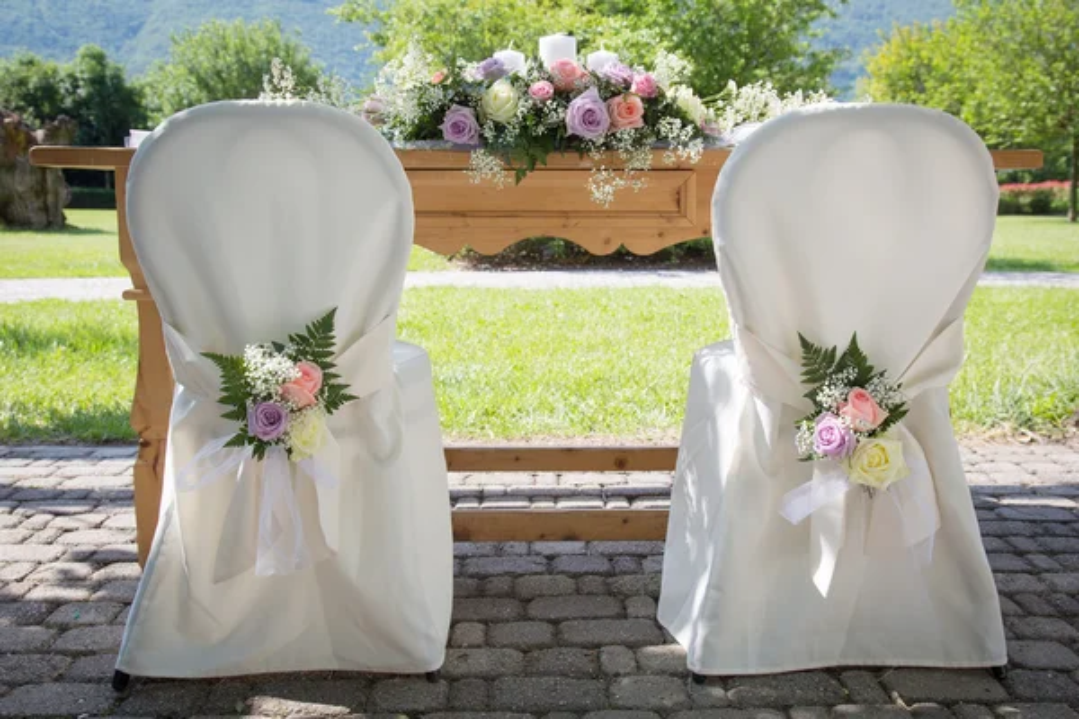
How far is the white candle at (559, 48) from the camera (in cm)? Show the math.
Edges: (538, 50), (576, 50)
Real span ~ 11.2 cm
Span in the image = 576 - 538 = 38 px
Focal length ~ 1010 px
Distance from the camera = focal length * real span / span in the image = 1010 * 11.2 / 38 = 297.7 cm
